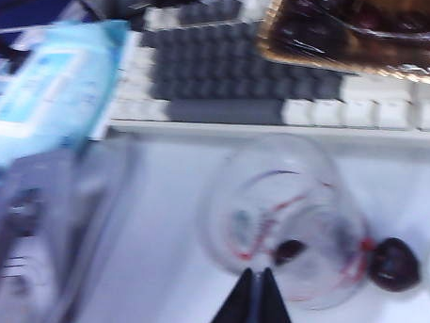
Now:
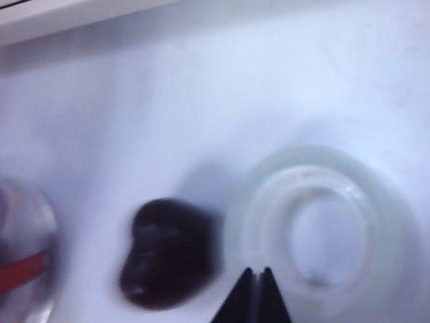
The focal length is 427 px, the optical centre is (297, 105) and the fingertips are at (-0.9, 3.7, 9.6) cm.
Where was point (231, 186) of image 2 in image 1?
[426, 240]
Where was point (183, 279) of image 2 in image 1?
[408, 277]
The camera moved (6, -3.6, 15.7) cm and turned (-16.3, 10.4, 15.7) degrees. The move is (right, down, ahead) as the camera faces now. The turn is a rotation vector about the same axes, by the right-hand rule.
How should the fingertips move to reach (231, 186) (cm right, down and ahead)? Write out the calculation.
Same point in image 1: (426, 240)
Lens distortion: small
Corrected for the turn = (426, 240) rotated by (16.3, -10.4, -15.7) degrees = (355, 86)
Shift in x = 355 − 231 = 124 px
Pixels from centre = 355 − 297 = 58 px
Depth = (focal length × move right − pixels from centre × move ahead) ÷ shift = (427 × 6 − 58 × 15.7) ÷ 124 = (2562 − 910.6) ÷ 124 = 1651.4 ÷ 124 = 13.3 cm
Right of the camera = (x − centre x) × depth ÷ focal length = (231 − 297) × 13.3 ÷ 427 = -2.1 cm
Down from the camera = (y − centre y) × depth ÷ focal length = (186 − 105) × 13.3 ÷ 427 = 2.5 cm
Offset = (right, down, depth) − fingertips = (-2.1, 2.5, 13.3) − (-0.9, 3.7, 9.6) = (-1.2, -1.2, 3.7) cm
If I closed now, would that point be between the fingertips? no
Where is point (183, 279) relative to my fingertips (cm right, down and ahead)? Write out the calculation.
Same point in image 1: (408, 277)
Lens distortion: small
Corrected for the turn = (408, 277) rotated by (16.3, -10.4, -15.7) degrees = (347, 123)
Shift in x = 347 − 183 = 164 px
Pixels from centre = 347 − 297 = 50 px
Depth = (focal length × move right − pixels from centre × move ahead) ÷ shift = (427 × 6 − 50 × 15.7) ÷ 164 = (2562 − 785) ÷ 164 = 1777 ÷ 164 = 10.8 cm
Right of the camera = (x − centre x) × depth ÷ focal length = (183 − 297) × 10.8 ÷ 427 = -2.9 cm
Down from the camera = (y − centre y) × depth ÷ focal length = (279 − 105) × 10.8 ÷ 427 = 4.4 cm
Offset = (right, down, depth) − fingertips = (-2.9, 4.4, 10.8) − (-0.9, 3.7, 9.6) = (-2.0, 0.7, 1.2) cm
If I closed now, would that point be between the fingertips? maybe
